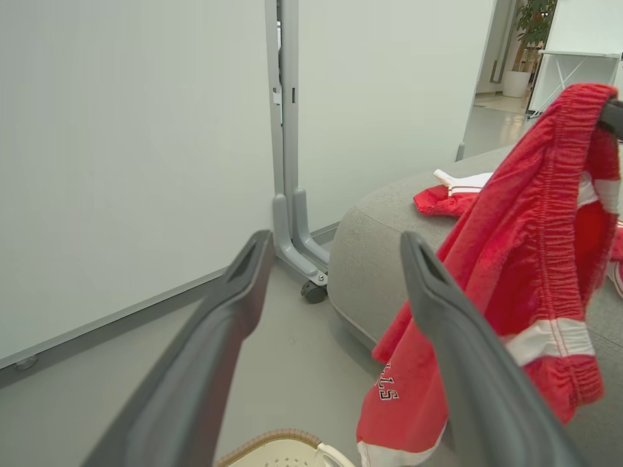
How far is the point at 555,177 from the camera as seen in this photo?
156mm

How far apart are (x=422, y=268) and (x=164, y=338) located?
765 millimetres

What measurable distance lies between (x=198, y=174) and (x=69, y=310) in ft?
1.191

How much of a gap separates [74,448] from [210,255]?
0.424 m

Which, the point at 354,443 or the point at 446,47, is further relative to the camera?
the point at 446,47

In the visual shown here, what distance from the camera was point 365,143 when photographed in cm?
97.2

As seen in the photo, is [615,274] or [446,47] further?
[446,47]

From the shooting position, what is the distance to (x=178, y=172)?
65.4 centimetres

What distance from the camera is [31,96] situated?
0.465 m

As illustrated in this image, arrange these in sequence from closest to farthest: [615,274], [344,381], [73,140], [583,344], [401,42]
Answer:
[583,344] < [615,274] < [73,140] < [344,381] < [401,42]

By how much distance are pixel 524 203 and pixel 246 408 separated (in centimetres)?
58.7

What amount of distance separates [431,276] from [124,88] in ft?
2.062

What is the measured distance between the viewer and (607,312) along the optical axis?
32.9cm

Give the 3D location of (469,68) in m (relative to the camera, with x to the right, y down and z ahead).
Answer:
(0.617, -0.645, 1.172)

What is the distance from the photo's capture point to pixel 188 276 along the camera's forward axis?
771mm

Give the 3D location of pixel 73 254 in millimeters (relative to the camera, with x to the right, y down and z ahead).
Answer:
(-437, 39, 592)

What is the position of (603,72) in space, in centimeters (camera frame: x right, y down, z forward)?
(252.6, -139.7, 246.4)

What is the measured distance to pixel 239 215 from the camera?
791 mm

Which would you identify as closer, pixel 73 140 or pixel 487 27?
pixel 73 140

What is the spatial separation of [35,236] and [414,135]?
1.084 metres

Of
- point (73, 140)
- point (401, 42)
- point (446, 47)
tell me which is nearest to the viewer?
point (73, 140)

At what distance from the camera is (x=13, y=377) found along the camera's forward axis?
635mm

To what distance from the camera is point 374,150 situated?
3.322 ft
